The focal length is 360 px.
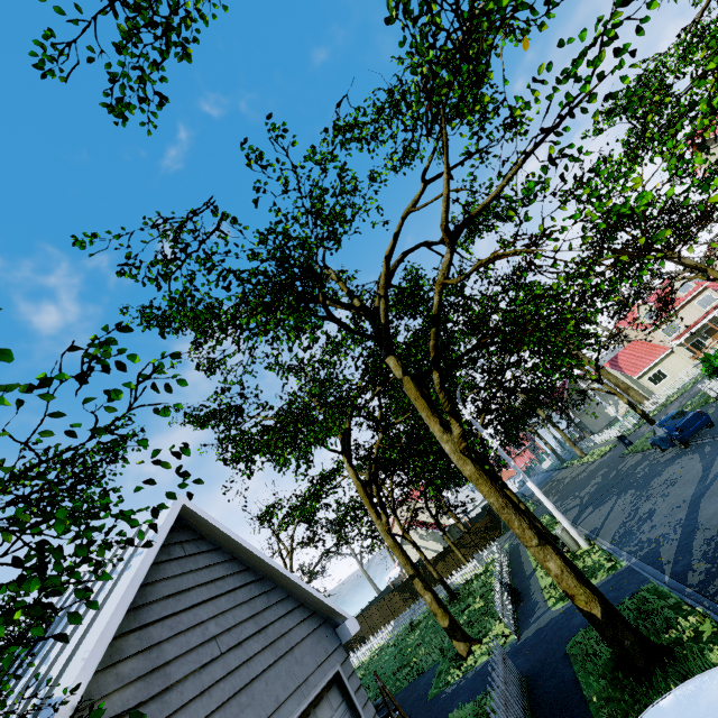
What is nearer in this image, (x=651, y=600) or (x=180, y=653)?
(x=180, y=653)

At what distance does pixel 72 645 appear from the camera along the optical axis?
4.05 meters

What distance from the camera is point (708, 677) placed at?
139 inches

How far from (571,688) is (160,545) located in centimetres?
867

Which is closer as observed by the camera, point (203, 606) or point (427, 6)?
point (427, 6)

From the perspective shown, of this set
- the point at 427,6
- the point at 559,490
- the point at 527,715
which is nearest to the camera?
the point at 427,6

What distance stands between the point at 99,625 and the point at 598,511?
21651mm

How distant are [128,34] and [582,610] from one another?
12.7 m

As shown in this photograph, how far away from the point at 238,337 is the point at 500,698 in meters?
10.5

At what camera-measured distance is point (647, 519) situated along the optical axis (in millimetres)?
12891

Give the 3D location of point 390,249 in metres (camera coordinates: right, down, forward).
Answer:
(0.94, -3.20, 10.50)

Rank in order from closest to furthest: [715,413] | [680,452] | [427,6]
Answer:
[427,6] < [680,452] < [715,413]

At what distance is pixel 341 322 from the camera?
1001 centimetres

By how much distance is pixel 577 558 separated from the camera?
14.5 m

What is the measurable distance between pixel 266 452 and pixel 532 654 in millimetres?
10092

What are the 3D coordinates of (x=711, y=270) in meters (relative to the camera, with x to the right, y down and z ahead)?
(21.53, -5.37, 21.91)

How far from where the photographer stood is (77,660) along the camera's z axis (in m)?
3.77

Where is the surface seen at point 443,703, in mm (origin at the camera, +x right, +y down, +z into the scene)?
(2534, 10323, 10742)

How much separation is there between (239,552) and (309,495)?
11635 millimetres

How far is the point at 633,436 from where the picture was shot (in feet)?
105

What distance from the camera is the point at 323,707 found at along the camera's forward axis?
6.09 meters

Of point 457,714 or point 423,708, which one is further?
point 423,708

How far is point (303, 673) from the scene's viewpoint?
607 cm
